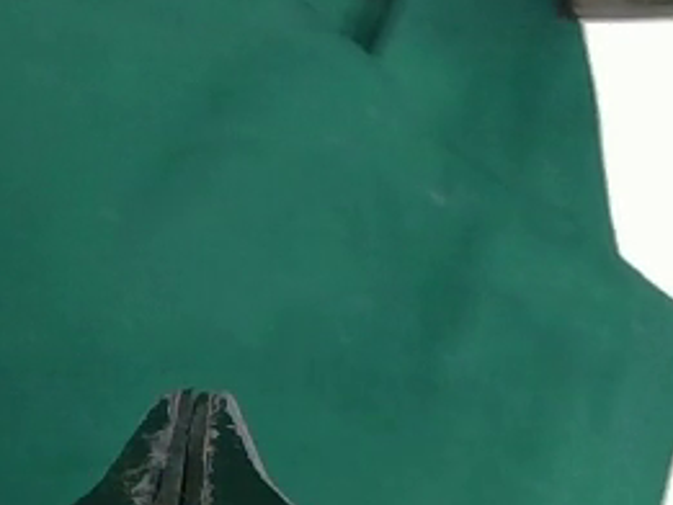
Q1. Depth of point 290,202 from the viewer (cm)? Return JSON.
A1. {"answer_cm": 24.5}

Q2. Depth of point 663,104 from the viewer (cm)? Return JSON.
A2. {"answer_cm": 46.9}

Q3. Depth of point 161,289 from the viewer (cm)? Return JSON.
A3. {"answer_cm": 21.2}

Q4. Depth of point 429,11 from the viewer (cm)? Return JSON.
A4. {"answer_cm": 28.5}

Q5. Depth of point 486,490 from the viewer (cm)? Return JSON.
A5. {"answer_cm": 29.2}

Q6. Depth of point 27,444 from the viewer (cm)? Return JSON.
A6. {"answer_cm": 18.6}

